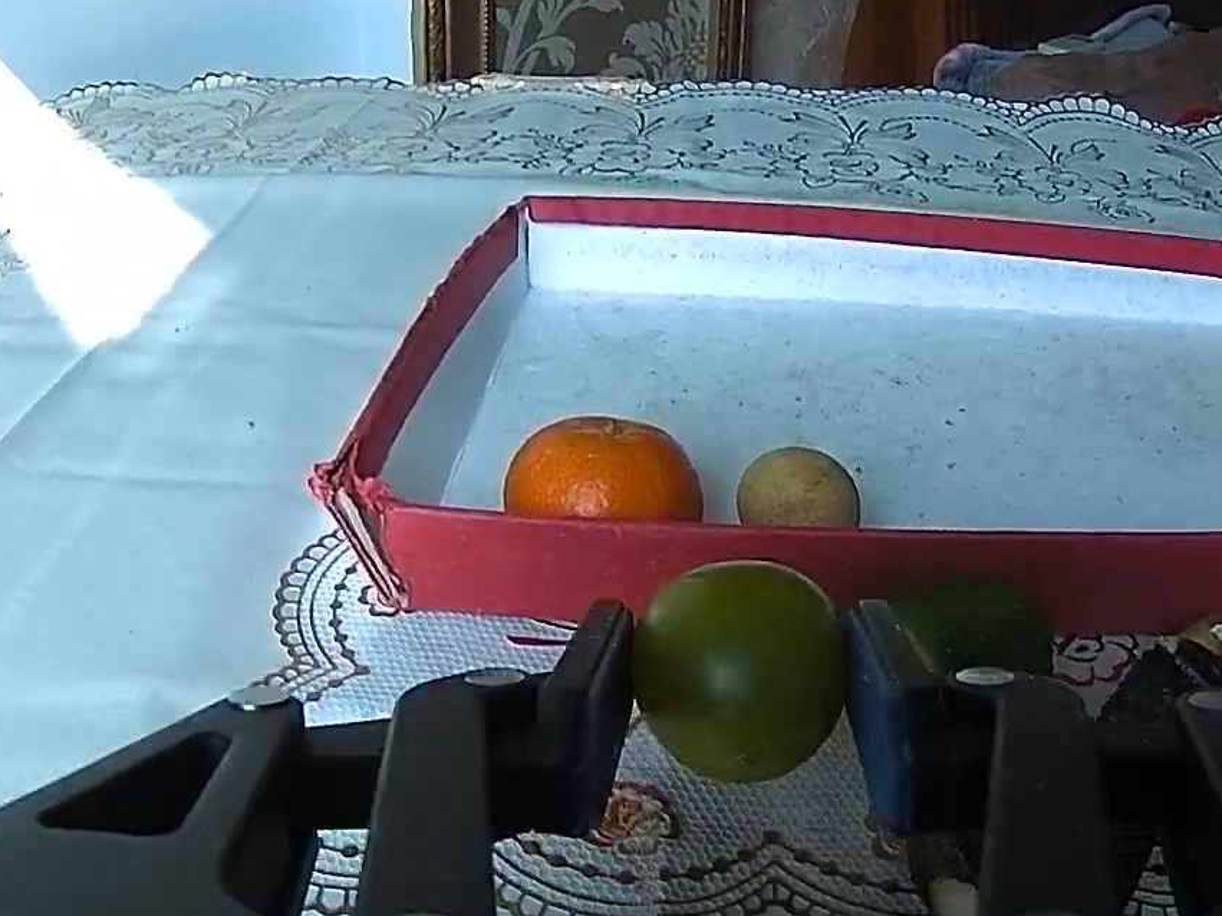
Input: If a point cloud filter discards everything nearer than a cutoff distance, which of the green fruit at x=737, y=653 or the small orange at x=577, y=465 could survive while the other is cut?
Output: The small orange
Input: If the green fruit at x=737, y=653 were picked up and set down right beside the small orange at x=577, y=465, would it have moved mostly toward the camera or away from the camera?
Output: Away from the camera
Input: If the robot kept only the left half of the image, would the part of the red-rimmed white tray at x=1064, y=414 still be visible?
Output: No
